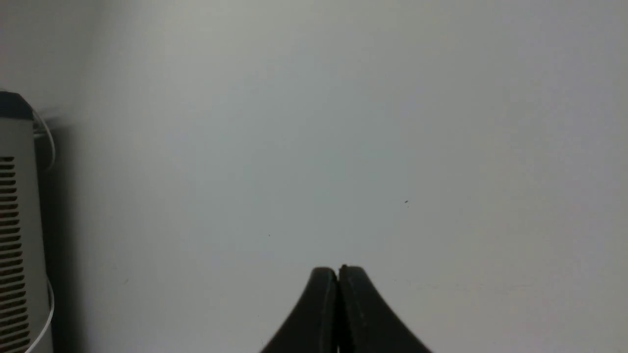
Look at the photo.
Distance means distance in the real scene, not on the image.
dist the spot at pixel (304, 324) to the spot at pixel (315, 308)?
Approximately 8 millimetres
The spot at pixel (353, 328) is how far from the spot at pixel (318, 322)?
Approximately 7 millimetres
Measure the straight-line distance from the spot at pixel (353, 290) to the spot at pixel (378, 331).
Approximately 18 millimetres
